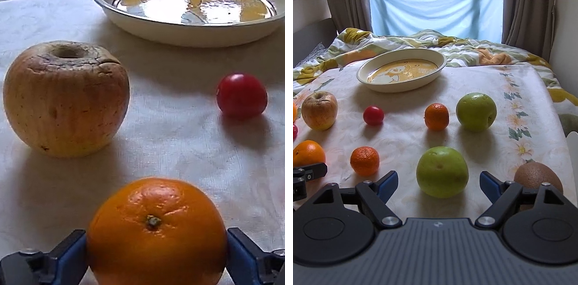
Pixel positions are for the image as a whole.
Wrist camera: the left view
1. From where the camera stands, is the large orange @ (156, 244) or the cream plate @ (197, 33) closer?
The large orange is nearer.
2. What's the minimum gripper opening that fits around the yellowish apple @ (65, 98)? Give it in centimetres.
I'd say 6.7cm.
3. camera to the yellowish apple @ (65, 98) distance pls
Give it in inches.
6.7in or so.
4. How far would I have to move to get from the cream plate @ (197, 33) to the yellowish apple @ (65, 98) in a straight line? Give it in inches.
Around 5.1in, point to point.
